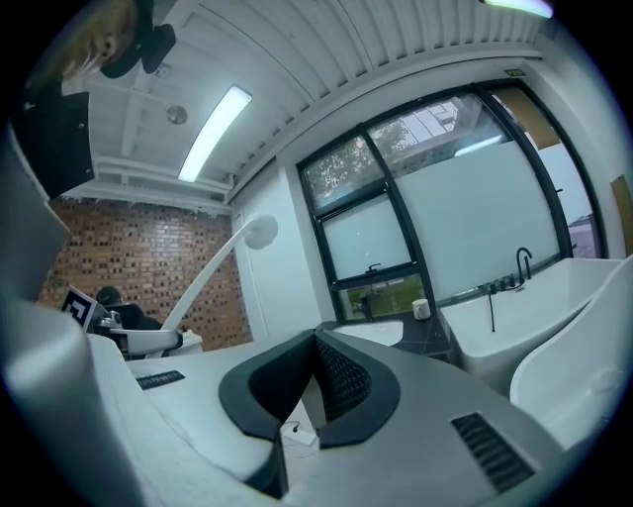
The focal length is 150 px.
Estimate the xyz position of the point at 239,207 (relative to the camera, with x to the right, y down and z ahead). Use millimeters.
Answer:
(-1821, -1118, 3418)

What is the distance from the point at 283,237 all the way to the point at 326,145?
6.526ft

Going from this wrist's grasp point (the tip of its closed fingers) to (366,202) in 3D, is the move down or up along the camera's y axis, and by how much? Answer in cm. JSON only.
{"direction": "up", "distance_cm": 82.2}

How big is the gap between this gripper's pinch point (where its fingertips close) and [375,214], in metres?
2.281

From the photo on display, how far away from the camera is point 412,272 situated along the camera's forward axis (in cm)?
175.2

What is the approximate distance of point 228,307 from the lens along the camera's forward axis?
2959mm

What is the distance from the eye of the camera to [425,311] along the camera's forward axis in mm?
1075

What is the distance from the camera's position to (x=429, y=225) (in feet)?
5.850

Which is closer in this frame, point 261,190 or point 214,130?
point 214,130

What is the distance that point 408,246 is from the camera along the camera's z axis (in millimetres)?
1846

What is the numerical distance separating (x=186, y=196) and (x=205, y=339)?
3.054 meters

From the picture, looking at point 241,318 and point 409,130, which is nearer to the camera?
point 409,130

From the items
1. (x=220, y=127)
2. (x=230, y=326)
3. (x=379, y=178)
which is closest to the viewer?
(x=220, y=127)

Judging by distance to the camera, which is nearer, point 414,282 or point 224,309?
point 414,282

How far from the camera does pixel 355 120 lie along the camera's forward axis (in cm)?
215.8

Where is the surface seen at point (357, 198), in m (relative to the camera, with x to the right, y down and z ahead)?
(0.682, -0.839, 2.203)

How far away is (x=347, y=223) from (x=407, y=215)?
2.958 feet

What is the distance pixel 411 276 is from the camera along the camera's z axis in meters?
1.799

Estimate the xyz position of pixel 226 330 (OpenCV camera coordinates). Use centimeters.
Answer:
(-186.3, 165.3, 273.0)

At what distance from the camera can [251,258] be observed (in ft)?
10.101

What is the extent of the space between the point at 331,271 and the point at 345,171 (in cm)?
174.0

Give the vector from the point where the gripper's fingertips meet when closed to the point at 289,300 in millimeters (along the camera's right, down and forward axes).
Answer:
(-406, 765, 2373)

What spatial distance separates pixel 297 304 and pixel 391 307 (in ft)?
4.740

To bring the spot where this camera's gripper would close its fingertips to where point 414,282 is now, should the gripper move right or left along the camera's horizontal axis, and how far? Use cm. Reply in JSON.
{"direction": "right", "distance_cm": 137.0}

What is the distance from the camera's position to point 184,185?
98.24 inches

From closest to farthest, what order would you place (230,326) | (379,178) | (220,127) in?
1. (220,127)
2. (379,178)
3. (230,326)

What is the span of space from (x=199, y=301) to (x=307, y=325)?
2.196 metres
